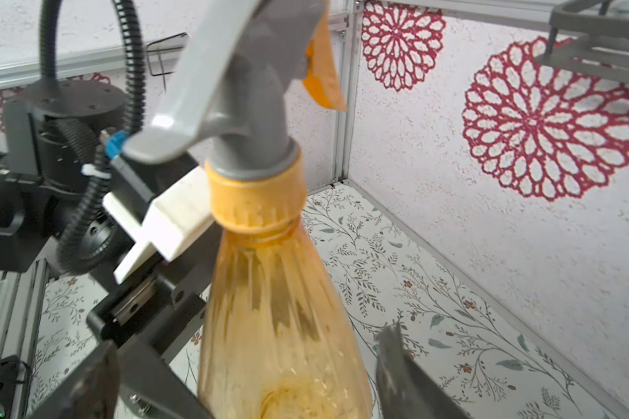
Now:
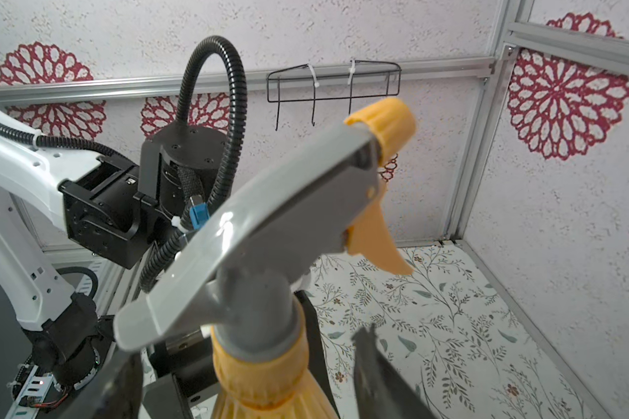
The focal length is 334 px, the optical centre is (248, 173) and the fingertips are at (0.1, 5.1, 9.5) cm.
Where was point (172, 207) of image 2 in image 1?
[63, 177]
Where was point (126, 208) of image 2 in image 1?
[2, 204]
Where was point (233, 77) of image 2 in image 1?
out of view
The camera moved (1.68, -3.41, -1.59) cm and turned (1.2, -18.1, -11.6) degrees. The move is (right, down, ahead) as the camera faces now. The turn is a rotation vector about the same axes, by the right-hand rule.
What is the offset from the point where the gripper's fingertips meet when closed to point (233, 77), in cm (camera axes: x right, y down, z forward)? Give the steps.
In image 1: out of view, so can't triangulate
Depth by eye ≈ 18.8 cm
Right of the camera ≈ -0.9 cm
Down from the camera ≈ -5.1 cm
Offset = (right, down, depth) − fingertips = (-0.9, -5.1, 18.8) − (0.1, 5.1, 9.5) = (-1.0, -10.2, 9.3) cm
Between the fingers? no
